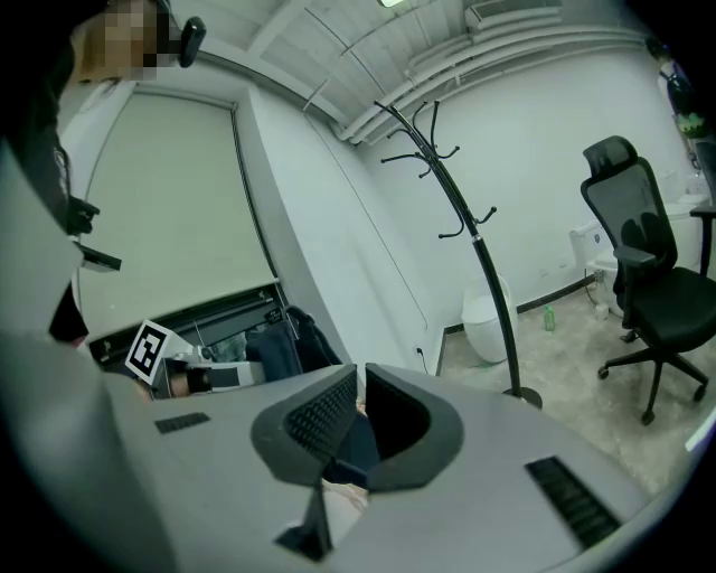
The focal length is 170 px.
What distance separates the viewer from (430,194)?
165.6cm

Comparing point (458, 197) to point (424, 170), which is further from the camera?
point (424, 170)

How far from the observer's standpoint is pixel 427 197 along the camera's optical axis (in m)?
1.679

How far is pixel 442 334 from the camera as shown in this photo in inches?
70.43

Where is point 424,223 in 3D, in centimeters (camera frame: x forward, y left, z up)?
(176.9, -73.0, 67.6)

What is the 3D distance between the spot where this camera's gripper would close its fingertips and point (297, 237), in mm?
626

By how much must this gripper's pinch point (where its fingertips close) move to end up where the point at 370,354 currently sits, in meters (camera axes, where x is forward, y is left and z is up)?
(0.641, -0.060, -0.275)

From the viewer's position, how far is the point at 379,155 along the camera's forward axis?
1.807m

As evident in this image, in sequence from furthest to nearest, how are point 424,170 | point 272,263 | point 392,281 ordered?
point 424,170 > point 392,281 > point 272,263

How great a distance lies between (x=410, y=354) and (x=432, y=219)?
4.671 ft

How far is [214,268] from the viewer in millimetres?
542

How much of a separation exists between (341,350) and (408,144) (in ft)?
7.275

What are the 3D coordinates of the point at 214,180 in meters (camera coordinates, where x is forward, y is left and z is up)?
(0.603, 0.716, 0.507)

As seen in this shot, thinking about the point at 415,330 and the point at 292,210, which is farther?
the point at 415,330

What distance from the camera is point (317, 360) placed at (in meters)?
0.191

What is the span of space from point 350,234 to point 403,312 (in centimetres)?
65.4

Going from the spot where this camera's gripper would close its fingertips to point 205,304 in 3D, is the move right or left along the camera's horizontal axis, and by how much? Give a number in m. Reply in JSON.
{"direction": "left", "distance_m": 0.574}

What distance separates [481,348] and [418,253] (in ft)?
3.875

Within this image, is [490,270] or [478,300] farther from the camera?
[478,300]

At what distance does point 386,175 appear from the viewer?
1.833m

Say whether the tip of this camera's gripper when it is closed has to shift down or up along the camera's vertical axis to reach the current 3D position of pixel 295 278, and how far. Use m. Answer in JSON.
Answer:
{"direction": "up", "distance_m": 0.076}

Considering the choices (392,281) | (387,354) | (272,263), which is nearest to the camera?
(272,263)

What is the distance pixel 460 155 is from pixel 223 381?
2264 mm

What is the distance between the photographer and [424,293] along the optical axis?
1.783m

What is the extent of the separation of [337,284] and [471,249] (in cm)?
157.6

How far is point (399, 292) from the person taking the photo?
1.256 metres

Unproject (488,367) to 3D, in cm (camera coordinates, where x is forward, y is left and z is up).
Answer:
(107.6, -103.0, -67.4)
